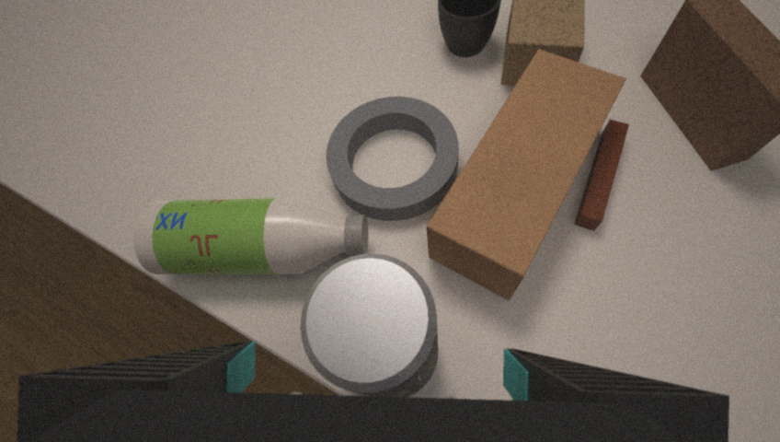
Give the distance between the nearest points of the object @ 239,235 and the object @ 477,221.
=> 47 mm
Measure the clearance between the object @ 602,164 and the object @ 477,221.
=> 4 mm
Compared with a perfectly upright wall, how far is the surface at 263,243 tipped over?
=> 57 deg
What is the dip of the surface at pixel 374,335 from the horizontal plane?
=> 0 deg
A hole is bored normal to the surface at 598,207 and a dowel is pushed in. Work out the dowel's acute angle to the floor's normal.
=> 0 deg
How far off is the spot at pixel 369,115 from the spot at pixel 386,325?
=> 227 mm
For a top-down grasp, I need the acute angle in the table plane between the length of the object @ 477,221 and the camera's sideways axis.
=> 58 deg
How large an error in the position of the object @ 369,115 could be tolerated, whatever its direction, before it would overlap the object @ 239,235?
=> 12 mm
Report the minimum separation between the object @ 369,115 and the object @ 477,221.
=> 15 mm
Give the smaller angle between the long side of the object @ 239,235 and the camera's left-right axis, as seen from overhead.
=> 2 deg
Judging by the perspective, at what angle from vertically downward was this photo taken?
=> 25 deg
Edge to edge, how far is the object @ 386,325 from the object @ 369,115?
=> 72 mm
